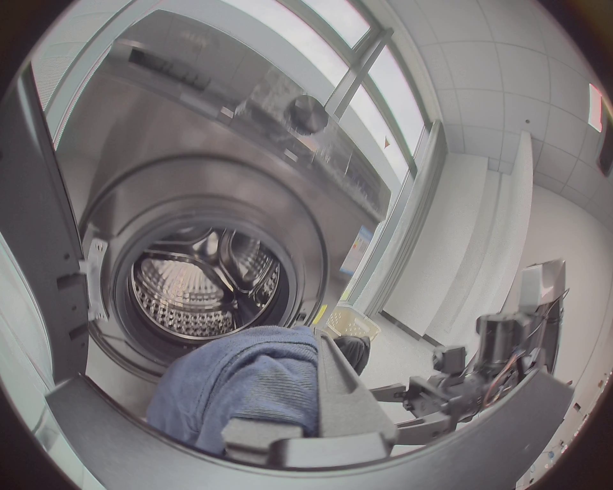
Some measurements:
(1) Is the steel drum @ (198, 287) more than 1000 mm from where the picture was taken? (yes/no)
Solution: no
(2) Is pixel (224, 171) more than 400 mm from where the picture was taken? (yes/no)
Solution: no
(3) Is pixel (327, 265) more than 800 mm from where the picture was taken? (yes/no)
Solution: no
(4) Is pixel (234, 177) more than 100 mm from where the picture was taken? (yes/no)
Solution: yes
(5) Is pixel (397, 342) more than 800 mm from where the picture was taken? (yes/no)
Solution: yes
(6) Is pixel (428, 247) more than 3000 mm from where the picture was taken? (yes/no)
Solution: no
